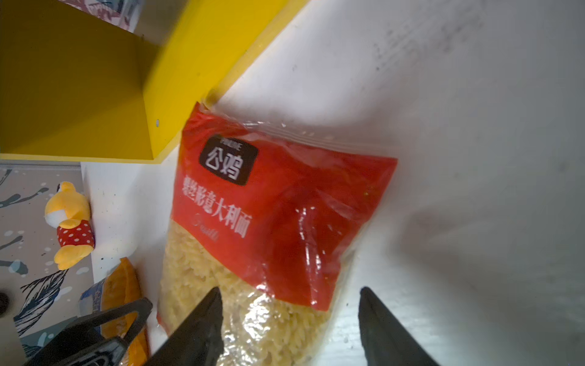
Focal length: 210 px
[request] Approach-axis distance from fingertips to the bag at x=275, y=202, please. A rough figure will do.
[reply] 0.04 m
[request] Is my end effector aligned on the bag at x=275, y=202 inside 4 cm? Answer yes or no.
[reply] yes
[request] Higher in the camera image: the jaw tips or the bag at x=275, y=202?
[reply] the bag at x=275, y=202
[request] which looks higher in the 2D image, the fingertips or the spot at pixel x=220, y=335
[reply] the fingertips
